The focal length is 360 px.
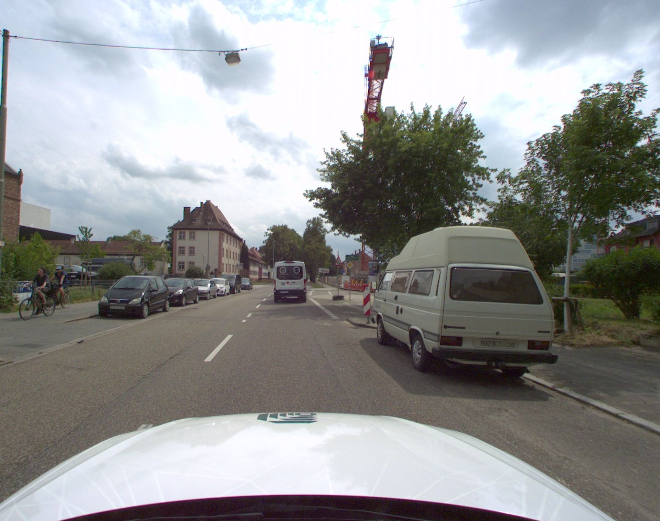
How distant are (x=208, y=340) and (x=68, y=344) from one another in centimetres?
322

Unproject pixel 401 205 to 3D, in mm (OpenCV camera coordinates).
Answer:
(3475, -2750, 19418)

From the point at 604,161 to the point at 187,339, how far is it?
11.3m

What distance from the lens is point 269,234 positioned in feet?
253

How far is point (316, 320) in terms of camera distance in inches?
505

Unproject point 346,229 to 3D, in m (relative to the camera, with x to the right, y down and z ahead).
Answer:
(0.74, -1.75, 21.25)

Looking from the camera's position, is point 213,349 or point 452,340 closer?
point 452,340

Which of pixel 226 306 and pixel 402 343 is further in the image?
pixel 226 306

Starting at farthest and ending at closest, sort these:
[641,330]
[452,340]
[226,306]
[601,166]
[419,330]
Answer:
[226,306] > [641,330] > [601,166] > [419,330] > [452,340]

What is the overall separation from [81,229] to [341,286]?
3767 centimetres

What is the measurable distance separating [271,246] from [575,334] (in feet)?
224

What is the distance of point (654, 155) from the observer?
9.64 metres

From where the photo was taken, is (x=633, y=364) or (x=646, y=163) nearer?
(x=633, y=364)

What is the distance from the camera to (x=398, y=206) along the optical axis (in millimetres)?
19338

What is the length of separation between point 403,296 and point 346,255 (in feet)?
61.2

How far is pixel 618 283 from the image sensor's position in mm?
13081

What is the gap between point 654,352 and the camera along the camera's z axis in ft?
28.1

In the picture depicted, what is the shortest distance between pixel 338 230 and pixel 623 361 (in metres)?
15.2

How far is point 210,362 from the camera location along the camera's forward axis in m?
6.20

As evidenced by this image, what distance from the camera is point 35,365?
566cm

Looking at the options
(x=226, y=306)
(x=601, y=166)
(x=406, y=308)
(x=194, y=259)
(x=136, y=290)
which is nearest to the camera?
(x=406, y=308)

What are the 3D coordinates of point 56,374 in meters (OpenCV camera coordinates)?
(-4.41, 1.80, 5.19)

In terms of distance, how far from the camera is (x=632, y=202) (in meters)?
9.24
